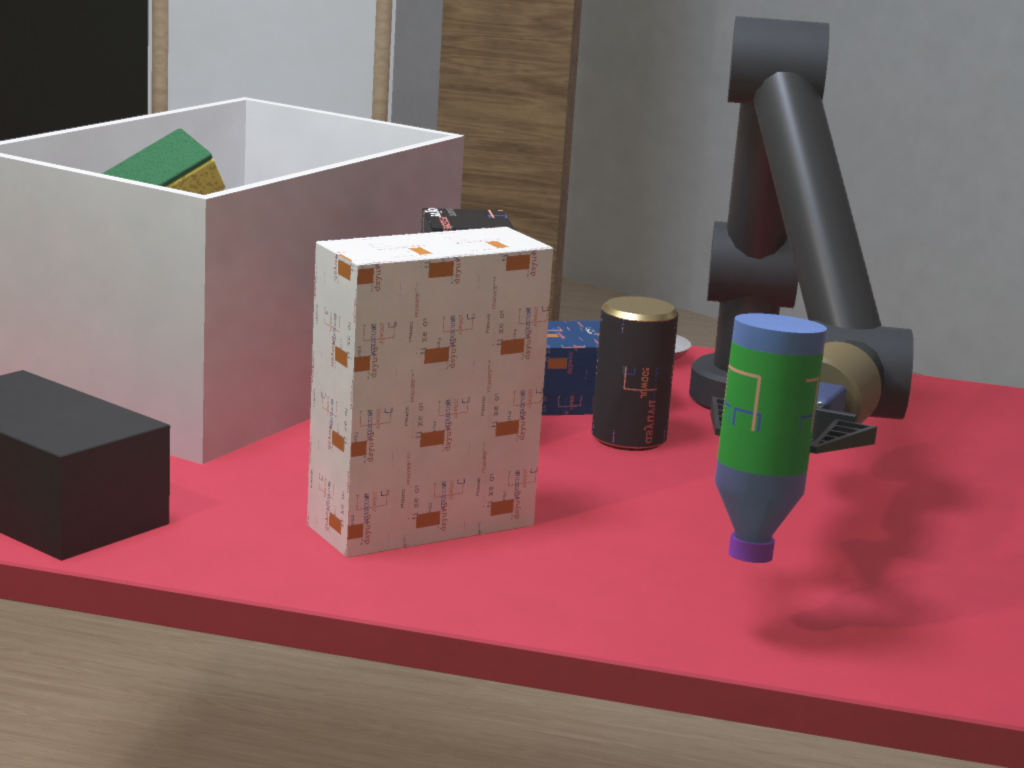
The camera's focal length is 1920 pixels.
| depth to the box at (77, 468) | 1.35m. |
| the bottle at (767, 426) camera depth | 1.24m. |
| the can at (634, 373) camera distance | 1.62m. |
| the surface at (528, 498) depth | 1.46m. |
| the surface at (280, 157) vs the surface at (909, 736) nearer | The surface at (909, 736). |
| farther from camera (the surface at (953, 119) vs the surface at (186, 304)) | The surface at (953, 119). |
